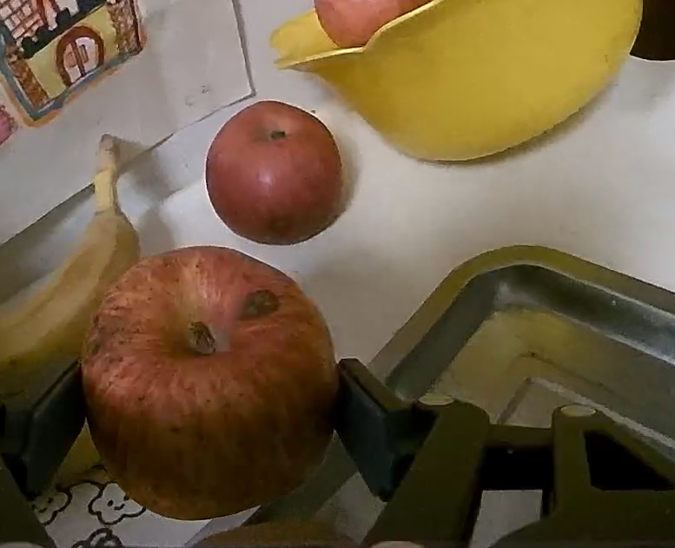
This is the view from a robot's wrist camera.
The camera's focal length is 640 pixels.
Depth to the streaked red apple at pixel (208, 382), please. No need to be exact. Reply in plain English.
The camera is 11 cm from the streaked red apple at pixel (208, 382).
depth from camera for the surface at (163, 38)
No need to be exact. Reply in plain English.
It's about 33 cm away.
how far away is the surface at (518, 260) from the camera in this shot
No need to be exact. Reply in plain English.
28 cm or so.
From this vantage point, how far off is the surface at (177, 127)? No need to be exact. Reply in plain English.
I'd say 36 cm.
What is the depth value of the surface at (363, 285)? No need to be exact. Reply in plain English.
Its depth is about 31 cm.
